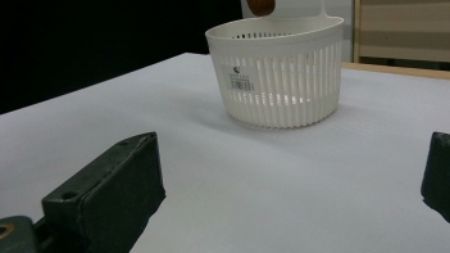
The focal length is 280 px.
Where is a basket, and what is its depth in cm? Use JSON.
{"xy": [277, 55], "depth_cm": 26.5}
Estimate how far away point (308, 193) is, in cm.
21.7
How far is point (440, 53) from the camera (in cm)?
126.8
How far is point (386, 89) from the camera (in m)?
0.373
